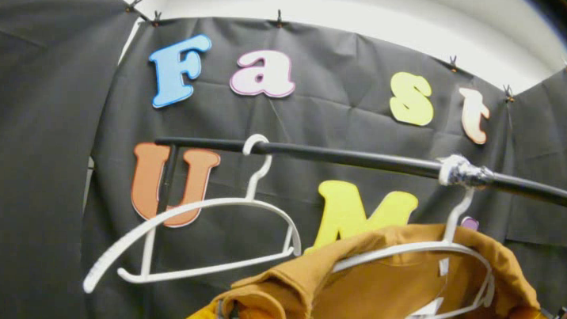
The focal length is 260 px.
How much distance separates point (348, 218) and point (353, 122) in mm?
334

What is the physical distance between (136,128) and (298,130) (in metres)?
0.541

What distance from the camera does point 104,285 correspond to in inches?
23.75

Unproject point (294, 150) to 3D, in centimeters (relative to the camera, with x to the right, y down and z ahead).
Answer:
(1.1, -1.0, 25.8)

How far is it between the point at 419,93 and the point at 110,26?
1152 mm

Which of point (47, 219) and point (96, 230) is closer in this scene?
point (47, 219)

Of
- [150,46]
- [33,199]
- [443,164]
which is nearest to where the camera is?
[443,164]

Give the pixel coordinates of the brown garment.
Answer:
[398,282]

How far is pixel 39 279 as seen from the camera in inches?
16.01

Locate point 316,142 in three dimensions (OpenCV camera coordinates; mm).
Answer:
(103, -59, 781)

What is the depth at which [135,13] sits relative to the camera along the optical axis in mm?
772

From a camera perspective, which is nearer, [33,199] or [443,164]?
[443,164]

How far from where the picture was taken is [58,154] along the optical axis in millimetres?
536

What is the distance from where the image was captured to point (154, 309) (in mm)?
629

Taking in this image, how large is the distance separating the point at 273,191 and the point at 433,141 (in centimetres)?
58.4

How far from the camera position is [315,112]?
79.0 centimetres

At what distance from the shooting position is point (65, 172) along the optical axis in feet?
1.828

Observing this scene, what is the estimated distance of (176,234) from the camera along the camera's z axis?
684mm

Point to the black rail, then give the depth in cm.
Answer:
(359, 157), 22.1 cm
